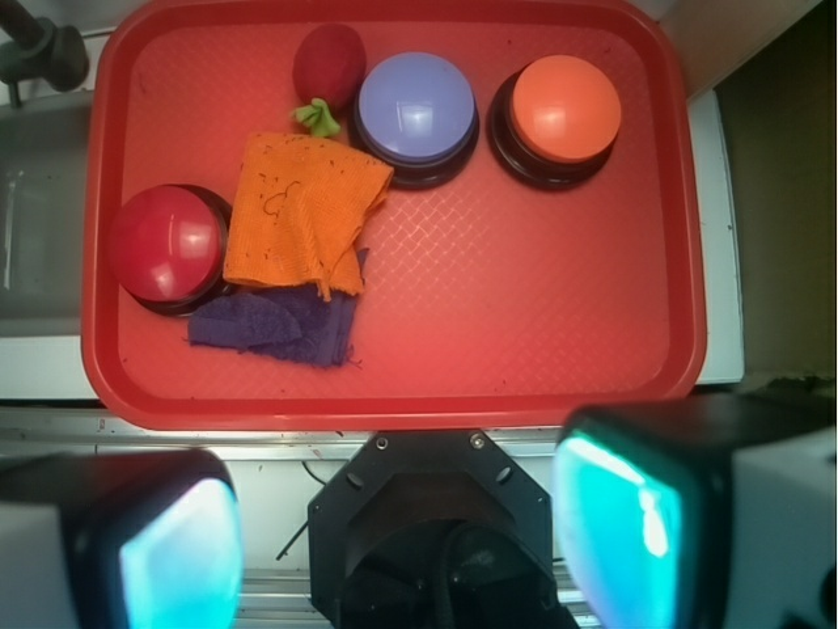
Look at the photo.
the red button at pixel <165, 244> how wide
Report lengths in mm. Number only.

70

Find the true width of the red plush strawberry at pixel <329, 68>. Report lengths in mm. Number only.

43

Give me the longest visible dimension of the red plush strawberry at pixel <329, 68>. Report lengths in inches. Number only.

2.6

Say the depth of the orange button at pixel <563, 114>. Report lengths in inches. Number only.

9.9

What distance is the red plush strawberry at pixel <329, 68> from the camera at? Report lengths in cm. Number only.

25.7

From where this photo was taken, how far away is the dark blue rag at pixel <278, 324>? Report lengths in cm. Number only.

25.8

